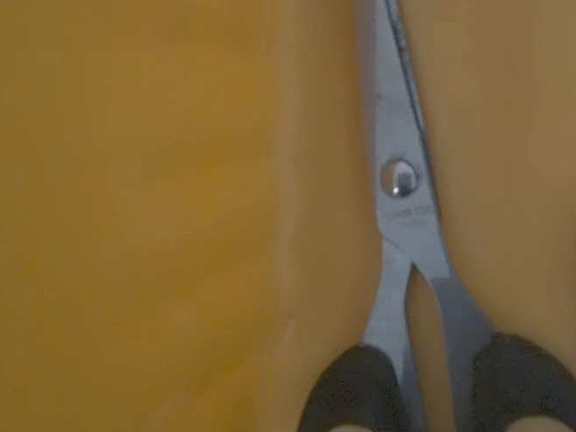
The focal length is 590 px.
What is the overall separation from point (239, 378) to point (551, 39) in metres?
0.079

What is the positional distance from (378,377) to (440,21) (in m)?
0.061

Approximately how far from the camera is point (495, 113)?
92mm

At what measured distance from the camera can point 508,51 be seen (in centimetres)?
8.8

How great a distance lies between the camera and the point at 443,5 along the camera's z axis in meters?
0.091

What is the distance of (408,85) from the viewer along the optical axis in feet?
0.315

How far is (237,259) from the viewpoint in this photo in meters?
0.113

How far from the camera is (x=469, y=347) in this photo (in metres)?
0.102

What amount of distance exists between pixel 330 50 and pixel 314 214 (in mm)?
29

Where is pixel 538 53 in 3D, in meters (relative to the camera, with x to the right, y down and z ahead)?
(0.039, -0.024, 0.085)

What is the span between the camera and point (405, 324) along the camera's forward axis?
10.7 centimetres

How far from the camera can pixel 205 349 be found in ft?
0.365

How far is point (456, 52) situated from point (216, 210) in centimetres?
4.8

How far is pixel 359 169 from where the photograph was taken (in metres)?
0.108

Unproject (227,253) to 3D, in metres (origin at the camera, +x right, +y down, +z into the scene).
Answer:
(-0.009, 0.006, 0.111)

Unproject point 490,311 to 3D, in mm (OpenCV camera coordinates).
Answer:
(36, 16, 101)
